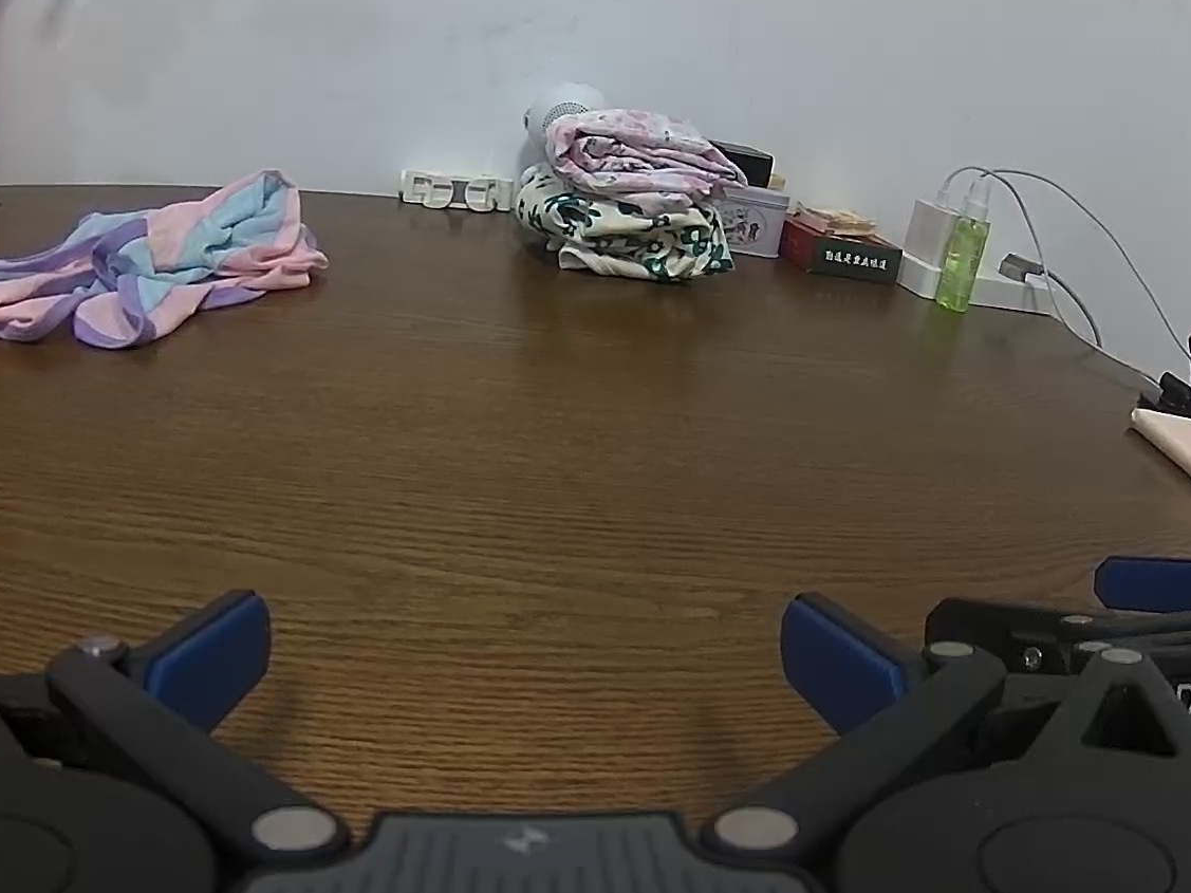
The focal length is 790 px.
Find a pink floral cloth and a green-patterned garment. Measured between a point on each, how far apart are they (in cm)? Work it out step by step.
Pink floral cloth: pixel (648, 162), depth ≈ 53.2 cm
Green-patterned garment: pixel (595, 233), depth ≈ 54.1 cm
Offset across the image ≈ 6.3 cm
Depth offset = 54.1 − 53.2 = 0.9 cm
Distance = √(offset across the image² + depth offset²) = √(6.3² + 0.9²) = 6.4 cm
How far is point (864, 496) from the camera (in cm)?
32.3
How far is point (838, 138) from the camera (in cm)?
73.9
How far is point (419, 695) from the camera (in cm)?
19.6
